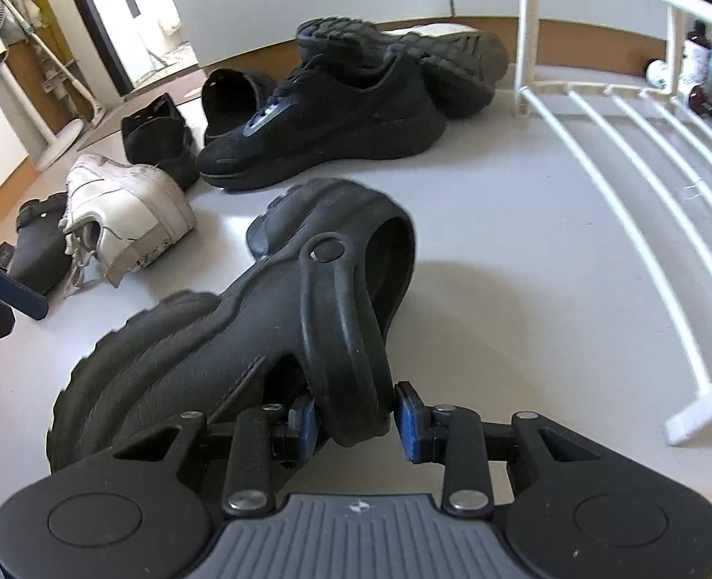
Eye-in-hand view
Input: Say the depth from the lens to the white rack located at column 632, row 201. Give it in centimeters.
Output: 28.2 cm
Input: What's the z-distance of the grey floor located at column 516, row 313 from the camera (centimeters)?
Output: 24.2 cm
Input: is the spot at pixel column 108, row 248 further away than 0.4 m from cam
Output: nope
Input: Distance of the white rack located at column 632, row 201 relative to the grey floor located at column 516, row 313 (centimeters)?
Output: 19.0 cm
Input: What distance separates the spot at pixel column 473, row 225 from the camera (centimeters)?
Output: 30.1 cm
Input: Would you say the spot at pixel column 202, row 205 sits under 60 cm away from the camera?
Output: yep
